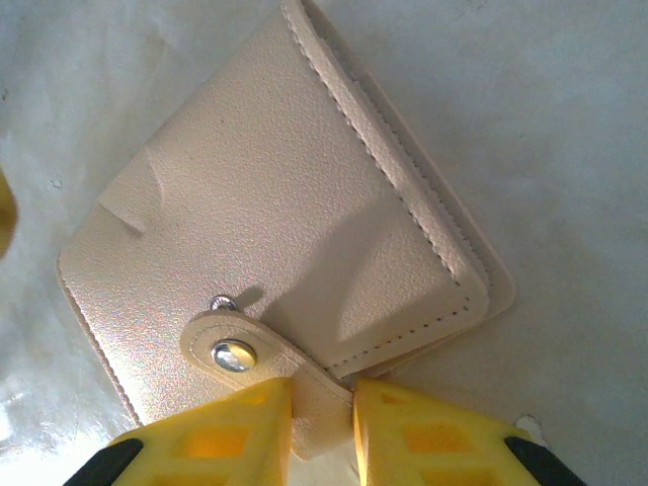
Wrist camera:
(1) What depth does the camera see the tan card holder near <272, 222> at? Measure in cm. A rough figure will do. Answer in JSON.
Solution: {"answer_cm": 8}
(2) depth from camera for the stud near <222, 303>
Measure in cm. A rough figure will do. Answer in JSON.
Solution: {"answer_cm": 9}
(3) Any idea how far the point at <542, 81> is from the point at <50, 439>? Measure in cm. A rough figure will do. Answer in JSON.
Solution: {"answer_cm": 22}
(4) the depth at the point at <83, 88>? Measure in cm. A rough figure will do. Answer in JSON.
Solution: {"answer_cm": 15}
(5) Could you estimate how far the point at <44, 234> is from the camera? Measure in cm. A rough figure will do. Answer in JSON.
Solution: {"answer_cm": 17}
